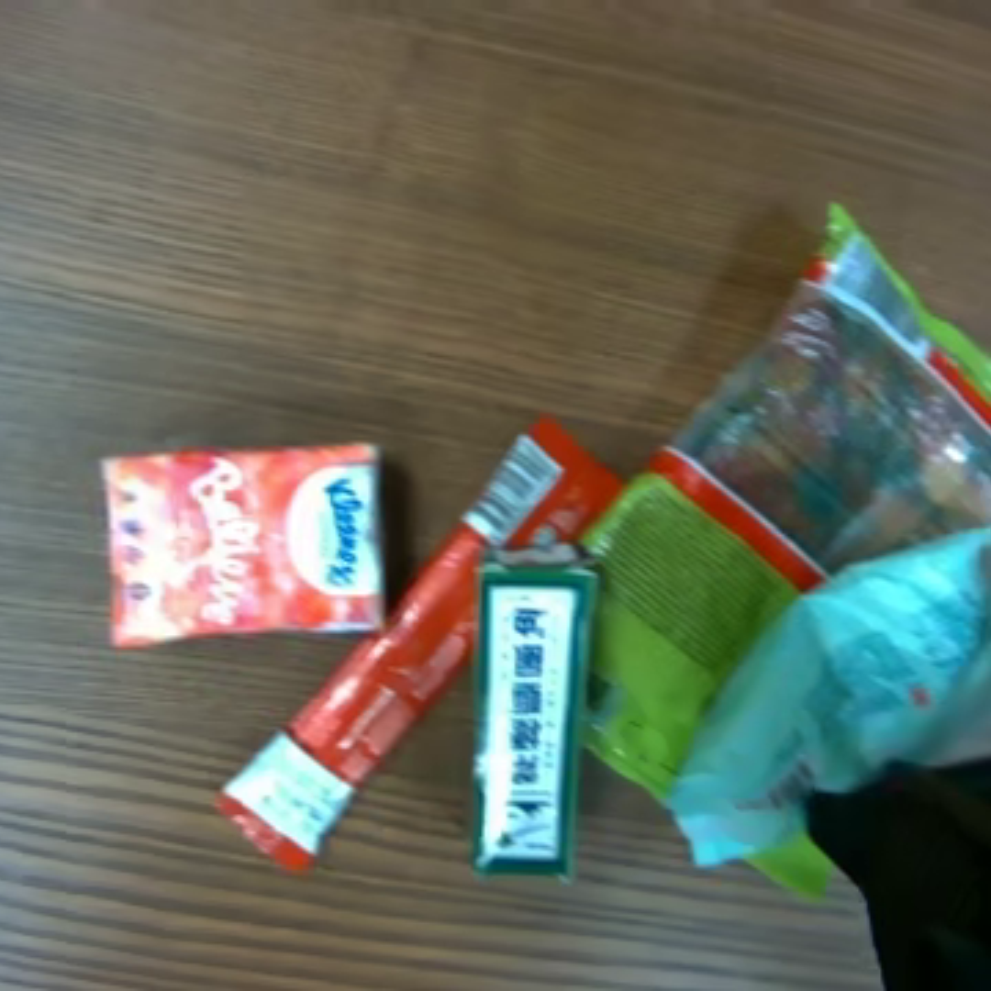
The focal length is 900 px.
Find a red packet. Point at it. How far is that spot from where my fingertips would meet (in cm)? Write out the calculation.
Where the fingertips would meet: at (410, 814), depth ≈ 9.5 cm
Red packet: at (243, 546), depth ≈ 23.7 cm
Forward = object depth - fingertip depth = 23.7 - 9.5 = 14.2 cm
Right of the fingertips ≈ -4.6 cm
Down from the fingertips ≈ -2.1 cm
Total distance = √(forward² + right² + down²) = √(14.2² + (-4.6)² + (-2.1)²) = 15.1 cm
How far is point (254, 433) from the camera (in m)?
0.27
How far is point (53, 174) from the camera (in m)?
0.26
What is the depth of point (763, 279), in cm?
28.7
